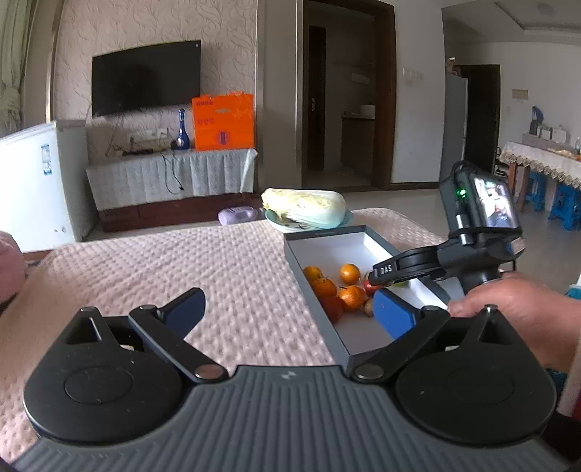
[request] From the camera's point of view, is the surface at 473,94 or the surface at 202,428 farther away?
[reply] surface at 473,94
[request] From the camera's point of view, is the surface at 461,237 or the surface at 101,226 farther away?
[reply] surface at 101,226
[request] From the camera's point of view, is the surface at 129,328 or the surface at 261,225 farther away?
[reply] surface at 261,225
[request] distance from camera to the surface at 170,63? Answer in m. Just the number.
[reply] 1.666
